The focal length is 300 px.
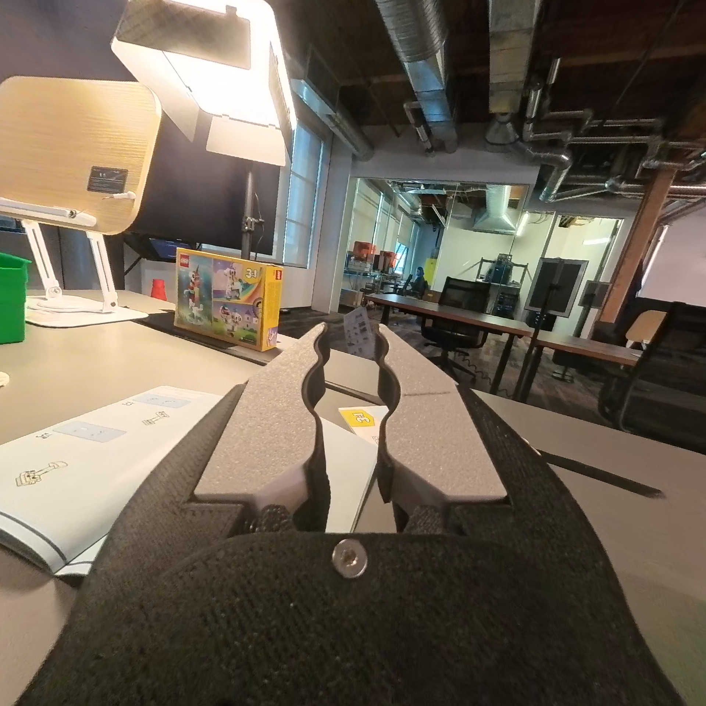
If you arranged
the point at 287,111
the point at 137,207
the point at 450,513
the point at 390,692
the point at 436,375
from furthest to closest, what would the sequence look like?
the point at 287,111 → the point at 137,207 → the point at 436,375 → the point at 450,513 → the point at 390,692

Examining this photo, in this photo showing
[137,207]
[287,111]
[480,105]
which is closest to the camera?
[137,207]

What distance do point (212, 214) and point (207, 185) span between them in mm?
154

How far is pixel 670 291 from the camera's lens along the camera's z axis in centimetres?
492.7

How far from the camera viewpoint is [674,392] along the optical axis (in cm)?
141.1

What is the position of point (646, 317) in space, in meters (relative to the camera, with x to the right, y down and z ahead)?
(1.824, -0.223, 1.840)

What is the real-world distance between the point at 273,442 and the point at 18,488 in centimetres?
19.9

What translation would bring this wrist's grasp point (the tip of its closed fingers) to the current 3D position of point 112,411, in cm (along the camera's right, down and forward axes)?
(-21.2, 6.5, 10.8)

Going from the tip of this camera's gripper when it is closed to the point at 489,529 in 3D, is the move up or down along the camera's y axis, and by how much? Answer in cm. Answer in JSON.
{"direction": "down", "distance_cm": 4.8}

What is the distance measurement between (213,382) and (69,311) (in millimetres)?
387

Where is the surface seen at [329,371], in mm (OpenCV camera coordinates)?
(-36, 28, 462)

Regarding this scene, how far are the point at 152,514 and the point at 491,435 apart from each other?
80 mm

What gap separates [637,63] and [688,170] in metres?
1.658

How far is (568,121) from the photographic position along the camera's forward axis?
3.651 m

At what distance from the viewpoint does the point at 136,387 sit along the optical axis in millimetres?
319

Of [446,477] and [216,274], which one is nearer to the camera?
[446,477]

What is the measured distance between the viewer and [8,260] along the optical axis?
0.381m

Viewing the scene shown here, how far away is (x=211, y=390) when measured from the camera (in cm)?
33.8

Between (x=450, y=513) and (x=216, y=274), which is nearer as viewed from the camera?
(x=450, y=513)

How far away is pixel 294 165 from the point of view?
4.590 meters

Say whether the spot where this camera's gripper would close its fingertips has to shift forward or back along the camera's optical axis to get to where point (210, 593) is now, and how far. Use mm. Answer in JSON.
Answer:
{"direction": "back", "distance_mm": 107}

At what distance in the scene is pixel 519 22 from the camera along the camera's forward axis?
2.210 m

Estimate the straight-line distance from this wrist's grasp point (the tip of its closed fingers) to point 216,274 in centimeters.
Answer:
42.7

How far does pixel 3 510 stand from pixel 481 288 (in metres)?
3.262

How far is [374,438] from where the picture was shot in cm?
29.2

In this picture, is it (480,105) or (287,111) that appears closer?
(287,111)

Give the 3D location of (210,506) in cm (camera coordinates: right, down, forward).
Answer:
(-3.0, 3.2, 6.2)
